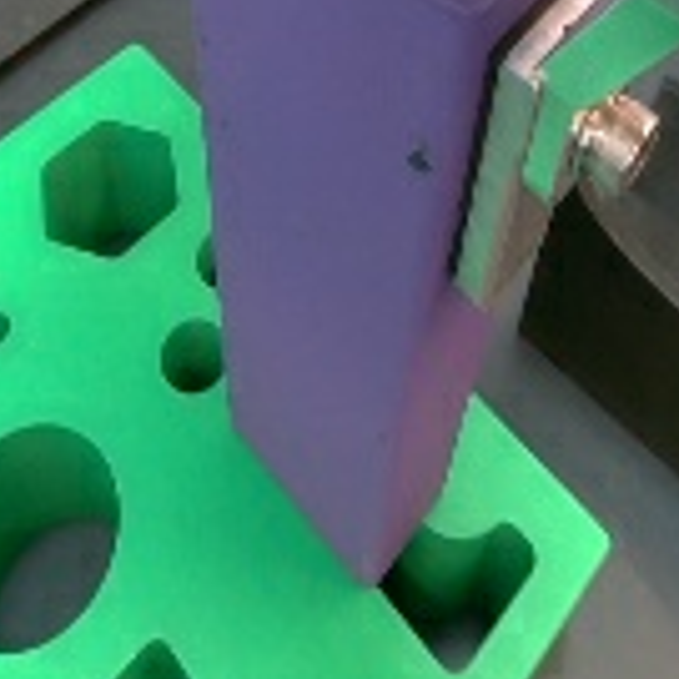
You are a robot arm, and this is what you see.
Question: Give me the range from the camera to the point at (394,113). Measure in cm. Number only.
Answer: 11.6

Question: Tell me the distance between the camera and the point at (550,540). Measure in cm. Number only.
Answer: 22.6

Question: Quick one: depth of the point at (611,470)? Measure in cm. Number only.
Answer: 29.2

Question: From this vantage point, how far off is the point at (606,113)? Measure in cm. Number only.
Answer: 10.7

